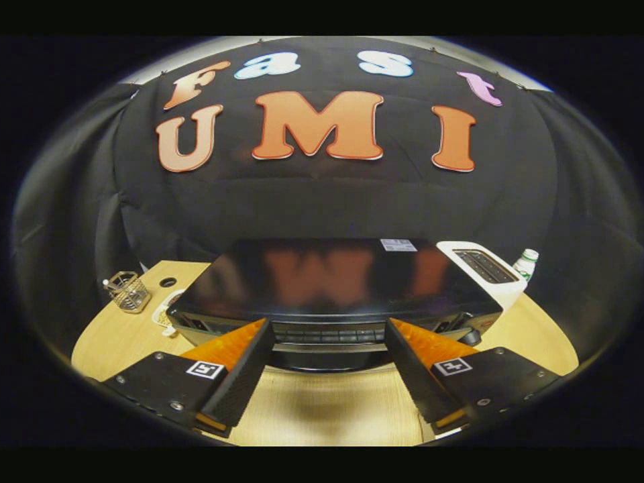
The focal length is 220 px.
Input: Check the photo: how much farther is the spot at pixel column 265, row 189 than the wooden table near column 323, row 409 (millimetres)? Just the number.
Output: 425
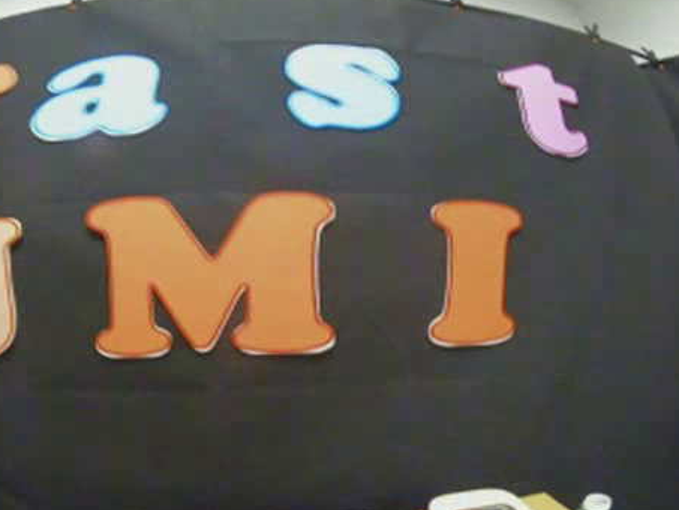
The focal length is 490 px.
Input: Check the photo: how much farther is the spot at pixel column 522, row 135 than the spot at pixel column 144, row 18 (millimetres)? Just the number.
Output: 110
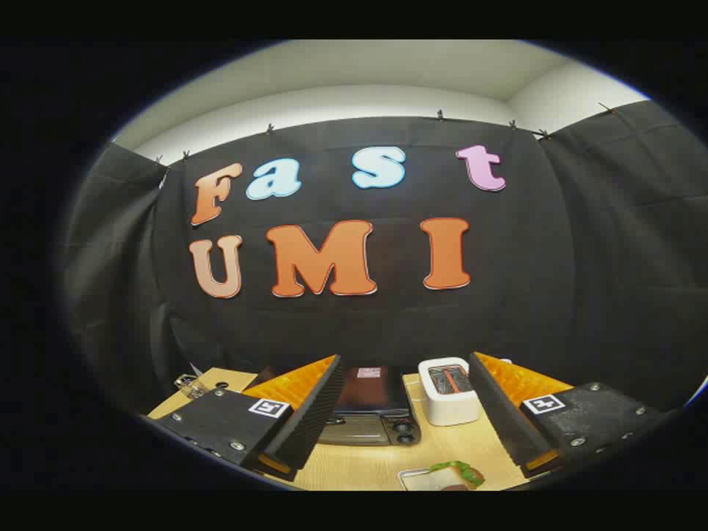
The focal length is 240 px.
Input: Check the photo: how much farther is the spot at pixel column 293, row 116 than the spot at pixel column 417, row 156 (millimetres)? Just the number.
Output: 140
